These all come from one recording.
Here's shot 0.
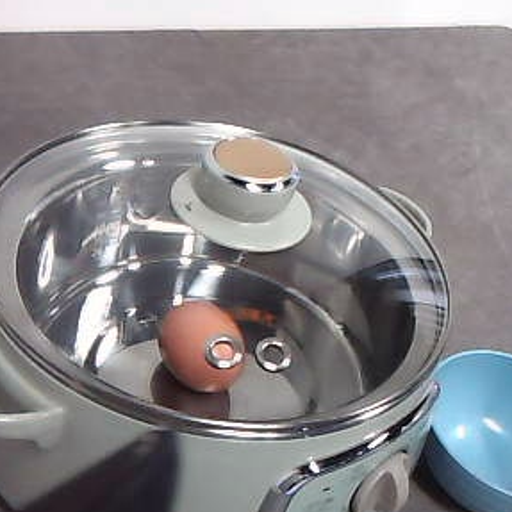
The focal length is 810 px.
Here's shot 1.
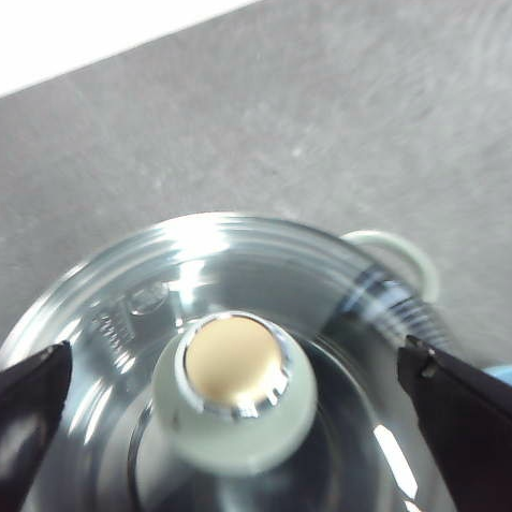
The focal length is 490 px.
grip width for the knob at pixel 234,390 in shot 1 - 2.6 inches
